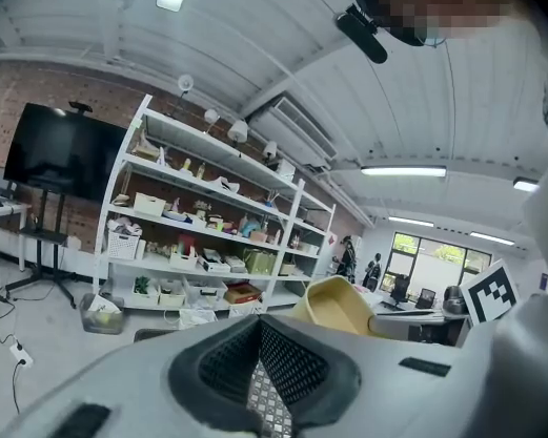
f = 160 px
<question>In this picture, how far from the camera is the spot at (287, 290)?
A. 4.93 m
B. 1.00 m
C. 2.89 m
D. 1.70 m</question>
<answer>C</answer>
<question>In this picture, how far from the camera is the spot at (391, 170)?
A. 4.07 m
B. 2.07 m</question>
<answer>B</answer>
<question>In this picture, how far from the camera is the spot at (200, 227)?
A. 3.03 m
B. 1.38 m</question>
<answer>B</answer>
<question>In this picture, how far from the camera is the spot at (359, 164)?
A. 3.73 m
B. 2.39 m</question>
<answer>B</answer>
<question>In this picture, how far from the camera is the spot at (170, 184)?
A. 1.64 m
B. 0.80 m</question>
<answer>A</answer>
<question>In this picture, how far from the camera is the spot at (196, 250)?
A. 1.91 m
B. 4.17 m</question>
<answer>A</answer>
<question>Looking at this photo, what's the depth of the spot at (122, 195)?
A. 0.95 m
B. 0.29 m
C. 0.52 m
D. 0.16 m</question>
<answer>A</answer>
